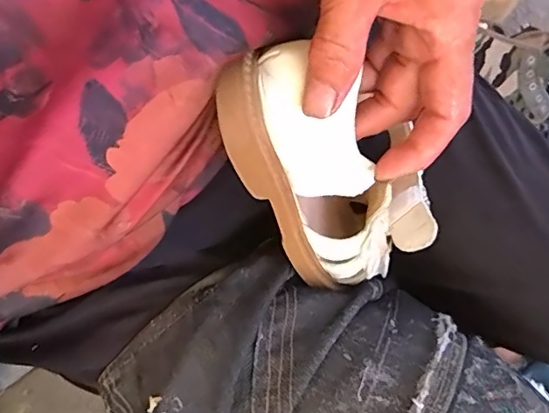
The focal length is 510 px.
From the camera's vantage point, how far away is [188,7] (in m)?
0.196

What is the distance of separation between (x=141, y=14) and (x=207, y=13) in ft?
0.092

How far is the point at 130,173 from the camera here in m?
0.208

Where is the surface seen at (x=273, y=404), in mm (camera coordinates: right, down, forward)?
(-1, 104, 266)

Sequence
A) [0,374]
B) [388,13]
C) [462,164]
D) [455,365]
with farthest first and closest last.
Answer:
[0,374], [462,164], [455,365], [388,13]

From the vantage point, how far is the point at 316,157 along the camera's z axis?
23.5cm

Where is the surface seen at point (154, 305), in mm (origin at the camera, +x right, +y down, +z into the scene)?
(-71, 59, 300)

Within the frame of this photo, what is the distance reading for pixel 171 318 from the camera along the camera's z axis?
0.948 feet

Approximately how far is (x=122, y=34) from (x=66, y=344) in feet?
0.695

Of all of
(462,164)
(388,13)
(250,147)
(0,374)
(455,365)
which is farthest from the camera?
(0,374)

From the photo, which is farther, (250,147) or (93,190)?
(250,147)

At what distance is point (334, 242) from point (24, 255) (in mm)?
156

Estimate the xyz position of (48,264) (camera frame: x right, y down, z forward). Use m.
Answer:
(-0.101, 0.026, 0.225)

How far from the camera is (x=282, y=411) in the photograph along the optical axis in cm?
26.4

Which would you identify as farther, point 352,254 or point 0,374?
point 0,374

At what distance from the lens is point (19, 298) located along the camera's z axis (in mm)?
286

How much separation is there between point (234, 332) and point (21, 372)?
0.578 metres

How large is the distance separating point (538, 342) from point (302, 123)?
20.4 centimetres

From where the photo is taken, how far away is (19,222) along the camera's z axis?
205 millimetres

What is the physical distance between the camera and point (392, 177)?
9.25 inches

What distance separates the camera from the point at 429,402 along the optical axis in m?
0.253

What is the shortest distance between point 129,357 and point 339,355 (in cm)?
12.3

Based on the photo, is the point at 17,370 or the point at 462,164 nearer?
the point at 462,164
